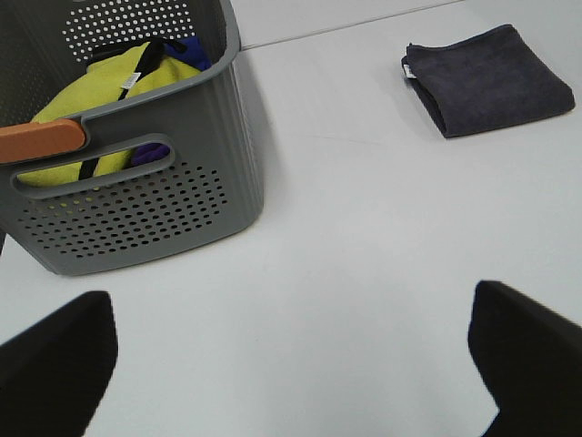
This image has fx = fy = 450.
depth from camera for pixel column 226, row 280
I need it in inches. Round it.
16 inches

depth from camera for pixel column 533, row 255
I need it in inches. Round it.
15 inches

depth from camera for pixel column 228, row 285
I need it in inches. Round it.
16 inches

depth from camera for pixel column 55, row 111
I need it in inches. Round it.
18 inches

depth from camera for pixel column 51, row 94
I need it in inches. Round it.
23 inches

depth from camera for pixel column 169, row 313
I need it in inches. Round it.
16 inches

